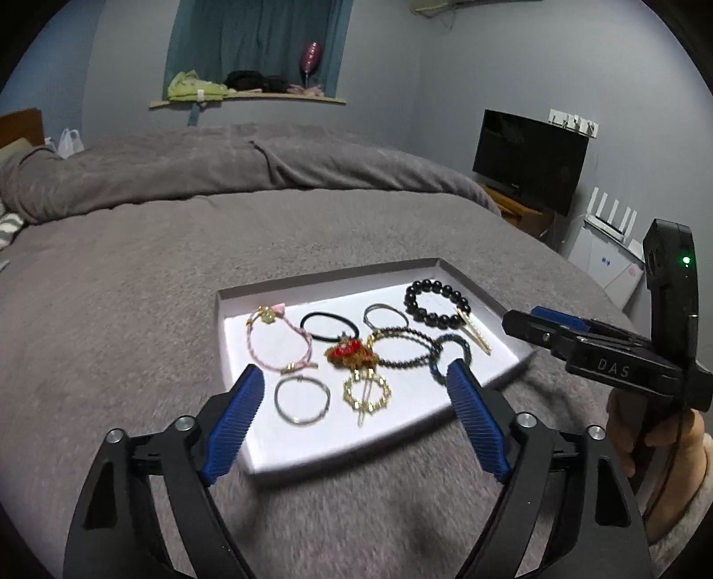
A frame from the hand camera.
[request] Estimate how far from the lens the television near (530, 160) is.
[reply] 115.7 centimeters
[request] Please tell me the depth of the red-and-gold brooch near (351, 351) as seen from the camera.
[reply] 23.5 centimeters
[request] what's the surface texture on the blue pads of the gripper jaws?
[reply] The blue pads have fine ridges across them.
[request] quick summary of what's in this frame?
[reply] A shallow white box of bracelets and hair accessories sits on a grey bed, with an open gripper in front, a second hand-held device at the right, and a TV and a curtained window behind.
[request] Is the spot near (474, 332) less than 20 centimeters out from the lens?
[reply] no
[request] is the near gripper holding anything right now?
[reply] Nothing, the jaws are open
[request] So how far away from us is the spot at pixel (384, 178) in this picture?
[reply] 76.0 centimeters
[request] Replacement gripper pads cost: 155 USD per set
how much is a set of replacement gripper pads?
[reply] 155 USD
